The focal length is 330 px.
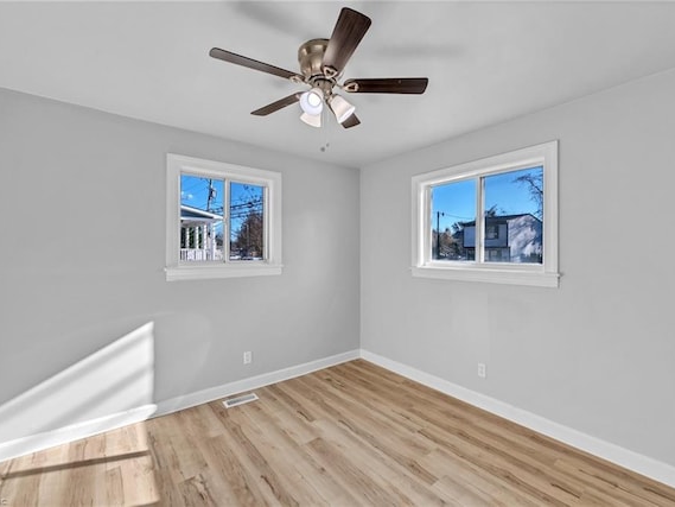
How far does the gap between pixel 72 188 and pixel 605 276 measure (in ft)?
12.7

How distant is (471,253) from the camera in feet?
10.4

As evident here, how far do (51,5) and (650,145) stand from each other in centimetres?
333

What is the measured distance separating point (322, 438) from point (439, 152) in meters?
2.80

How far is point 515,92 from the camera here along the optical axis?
2.23 m

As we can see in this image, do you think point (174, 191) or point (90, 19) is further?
point (174, 191)

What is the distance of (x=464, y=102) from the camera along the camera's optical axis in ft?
7.89

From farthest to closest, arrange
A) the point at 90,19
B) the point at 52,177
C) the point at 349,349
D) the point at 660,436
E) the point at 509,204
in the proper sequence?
the point at 349,349 → the point at 509,204 → the point at 52,177 → the point at 660,436 → the point at 90,19

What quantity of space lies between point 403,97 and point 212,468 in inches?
111

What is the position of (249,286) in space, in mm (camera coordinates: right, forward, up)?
(-893, 3365, -337)

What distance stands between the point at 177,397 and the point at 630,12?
12.9ft

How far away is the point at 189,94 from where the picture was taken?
2.32 metres

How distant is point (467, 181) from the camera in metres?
3.19

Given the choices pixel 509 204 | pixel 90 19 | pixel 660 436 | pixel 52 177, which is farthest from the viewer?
pixel 509 204

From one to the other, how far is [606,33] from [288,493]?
9.98 ft

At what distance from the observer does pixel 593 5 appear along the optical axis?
4.75ft

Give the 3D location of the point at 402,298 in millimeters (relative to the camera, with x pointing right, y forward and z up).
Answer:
(747, 3698, -510)

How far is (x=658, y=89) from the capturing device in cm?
197

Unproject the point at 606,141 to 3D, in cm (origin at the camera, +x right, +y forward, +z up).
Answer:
(184, 218, 76)

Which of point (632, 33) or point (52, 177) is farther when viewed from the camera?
point (52, 177)

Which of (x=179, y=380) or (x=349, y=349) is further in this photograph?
(x=349, y=349)

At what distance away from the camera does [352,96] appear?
2360 mm

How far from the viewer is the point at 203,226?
3203 millimetres
